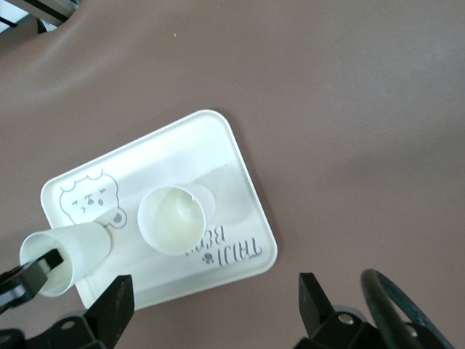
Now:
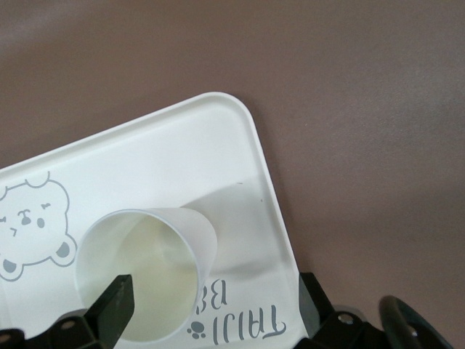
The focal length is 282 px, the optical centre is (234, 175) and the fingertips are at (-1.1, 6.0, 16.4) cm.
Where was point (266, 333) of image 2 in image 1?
[250, 255]
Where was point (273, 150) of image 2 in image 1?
[244, 142]
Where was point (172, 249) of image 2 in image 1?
[187, 209]
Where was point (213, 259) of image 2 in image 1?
[213, 213]
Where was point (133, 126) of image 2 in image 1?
[153, 136]
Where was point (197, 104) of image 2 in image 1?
[193, 118]
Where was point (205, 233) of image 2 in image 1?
[207, 198]
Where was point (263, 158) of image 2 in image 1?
[238, 149]
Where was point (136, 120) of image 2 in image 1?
[155, 132]
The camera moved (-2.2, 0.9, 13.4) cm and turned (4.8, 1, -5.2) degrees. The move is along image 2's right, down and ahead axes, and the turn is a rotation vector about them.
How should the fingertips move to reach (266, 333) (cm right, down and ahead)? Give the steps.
In image 1: (250, 255)
Lens distortion: small
Without the rotation = (250, 255) rotated by (-4.8, -1, 5.2) degrees = (237, 282)
Parallax in y = 282 - 333 = -51 px
Pixels from centre = 282 - 175 = 107 px
Depth = (focal length * move down - pixels from centre * move ahead) / parallax = (282 * 0.9 - 107 * 13.4) / (-51) = (253.8 - 1433.8) / (-51) = -1180 / (-51) = 23.1 cm
Right of the camera = (x - centre x) * depth / focal length = (266 - 234) * 23.1 / 282 = 2.6 cm
Down from the camera = (y - centre y) * depth / focal length = (333 - 175) * 23.1 / 282 = 12.9 cm
Offset = (right, down, depth) - fingertips = (2.6, 12.9, 23.1) - (-1.1, 6.0, 16.4) = (3.7, 6.9, 6.7) cm
Between the fingers? no
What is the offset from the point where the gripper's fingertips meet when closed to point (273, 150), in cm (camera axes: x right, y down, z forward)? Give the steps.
In image 1: (244, 142)
Lens distortion: small
Without the rotation = (244, 142) rotated by (-4.8, -1, 5.2) degrees = (241, 167)
Parallax in x = 241 - 273 = -32 px
Pixels from centre = 241 - 234 = 7 px
Depth = (focal length * move right - pixels from centre * move ahead) / parallax = (282 * (-2.2) - 7 * 13.4) / (-32) = (-620.4 - 93.8) / (-32) = -714.2 / (-32) = 22.3 cm
Right of the camera = (x - centre x) * depth / focal length = (273 - 234) * 22.3 / 282 = 3.1 cm
Down from the camera = (y - centre y) * depth / focal length = (150 - 175) * 22.3 / 282 = -2.0 cm
Offset = (right, down, depth) - fingertips = (3.1, -2.0, 22.3) - (-1.1, 6.0, 16.4) = (4.2, -8.0, 5.9) cm
Between the fingers? no
